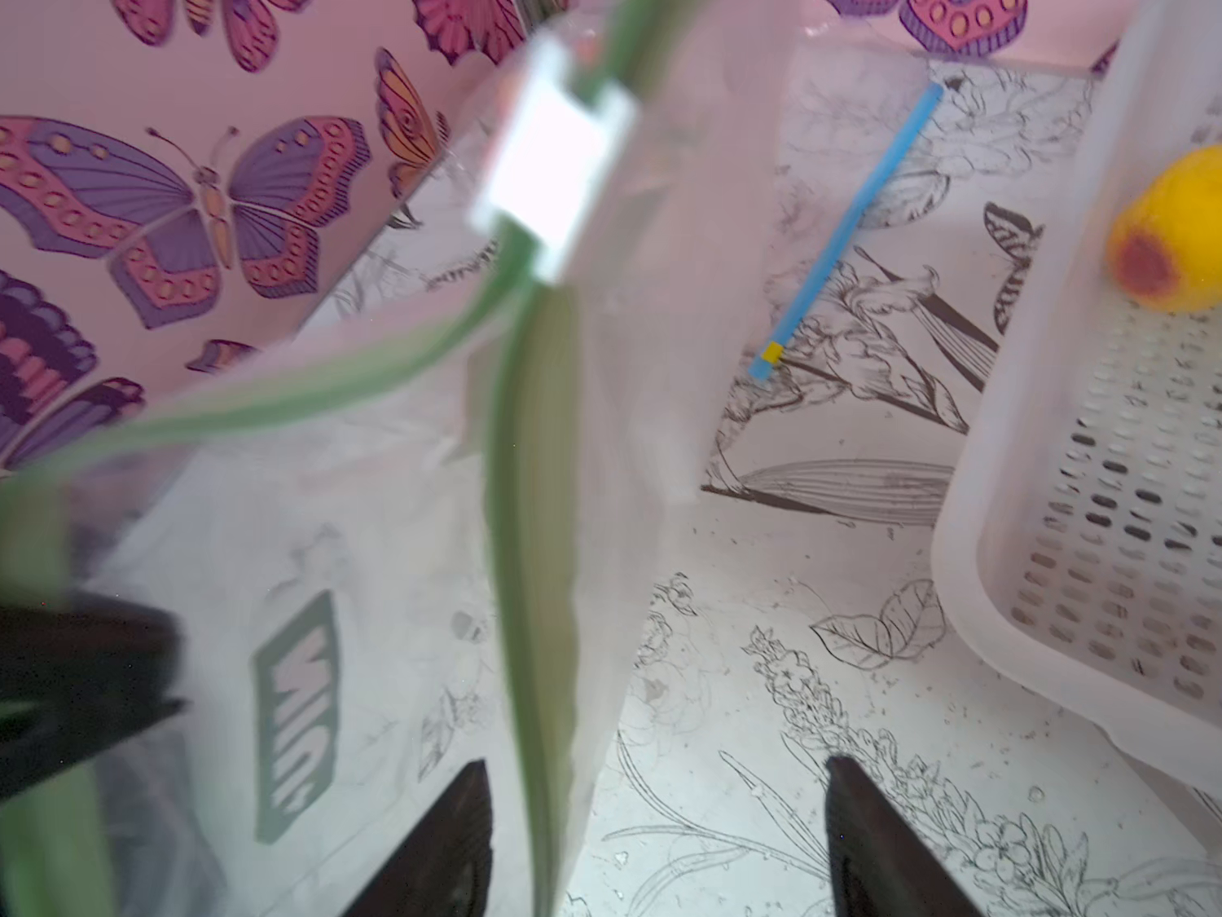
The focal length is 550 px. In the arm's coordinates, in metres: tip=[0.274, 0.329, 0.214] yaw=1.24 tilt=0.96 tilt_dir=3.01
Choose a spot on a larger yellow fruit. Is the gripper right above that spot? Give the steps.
Larger yellow fruit: at (1210, 235)
Going straight down, the gripper lands at: (772, 787)
Error right in the picture ≈ 0.220 m
Error up in the picture ≈ 0.211 m
Picture right, in the arm's axes = (cos(yaw), sin(yaw)) = (cos(1.24), sin(1.24)) = (0.325, 0.946)
Picture up, in the arm's axes = (-sin(yaw), cos(yaw)) = (-0.946, 0.325)
Move = error right × picture right + error up × picture up = 0.220 × (0.325, 0.946) + 0.211 × (-0.946, 0.325) = (-0.128, 0.277) m
Goal = tip + move = (0.274, 0.329) + (-0.128, 0.277) = (0.146, 0.606) m
Length of the move = √((-0.128)² + 0.277²) = 0.305 m
Lined up (within 0.02 m)? 0.305 ≥ 0.02, so no
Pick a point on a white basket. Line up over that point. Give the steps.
White basket: at (1199, 511)
Going straight down, the gripper lands at: (772, 787)
Error right in the picture ≈ 0.211 m
Error up in the picture ≈ 0.112 m
Picture right, in the arm's axes = (cos(yaw), sin(yaw)) = (cos(1.24), sin(1.24)) = (0.325, 0.946)
Picture up, in the arm's axes = (-sin(yaw), cos(yaw)) = (-0.946, 0.325)
Move = error right × picture right + error up × picture up = 0.211 × (0.325, 0.946) + 0.112 × (-0.946, 0.325) = (-0.037, 0.236) m
Goal = tip + move = (0.274, 0.329) + (-0.037, 0.236) = (0.237, 0.565) m
Length of the move = √((-0.037)² + 0.236²) = 0.239 m
Lined up before moving (within 0.02 m)? 0.239 ≥ 0.02, so no
